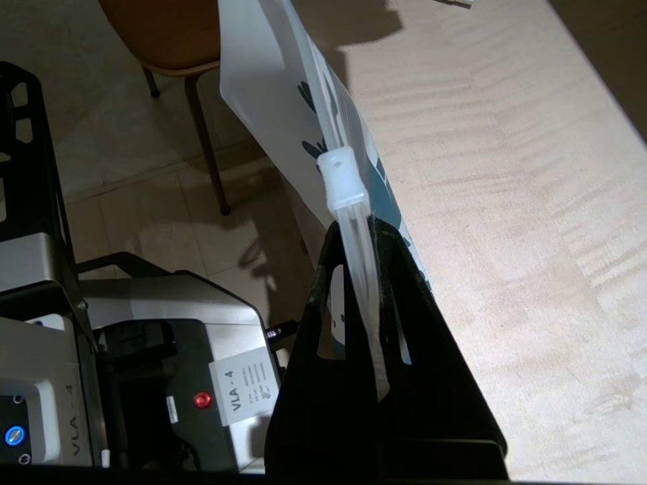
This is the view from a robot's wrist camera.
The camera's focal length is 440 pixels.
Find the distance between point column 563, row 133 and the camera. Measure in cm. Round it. 27
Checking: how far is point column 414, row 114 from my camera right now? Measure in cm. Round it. 28
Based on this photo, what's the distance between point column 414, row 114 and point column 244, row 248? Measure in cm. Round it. 80
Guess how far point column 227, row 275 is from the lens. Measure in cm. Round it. 102
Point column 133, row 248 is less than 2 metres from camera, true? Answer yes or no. Yes.
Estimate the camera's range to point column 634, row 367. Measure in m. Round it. 0.23
